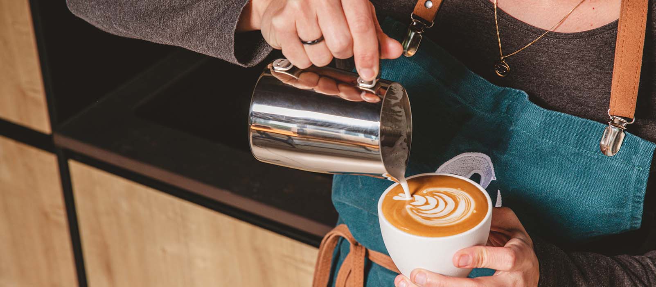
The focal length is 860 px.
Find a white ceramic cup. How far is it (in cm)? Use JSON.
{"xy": [431, 246], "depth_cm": 67.6}
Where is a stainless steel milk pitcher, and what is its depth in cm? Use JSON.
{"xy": [330, 121], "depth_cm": 67.7}
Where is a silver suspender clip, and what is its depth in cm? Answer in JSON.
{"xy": [614, 135], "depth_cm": 73.4}
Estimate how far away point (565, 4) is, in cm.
78.2
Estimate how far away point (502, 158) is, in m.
0.776
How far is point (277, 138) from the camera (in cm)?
69.3
